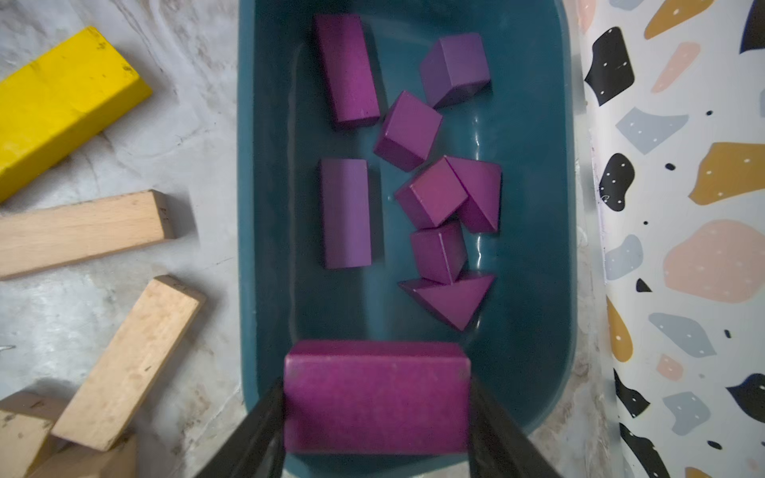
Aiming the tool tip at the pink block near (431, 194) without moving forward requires 3.1 cm right and 3.8 cm up.
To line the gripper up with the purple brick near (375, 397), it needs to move 0.1 cm left.
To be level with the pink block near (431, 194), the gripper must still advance 9.0 cm.
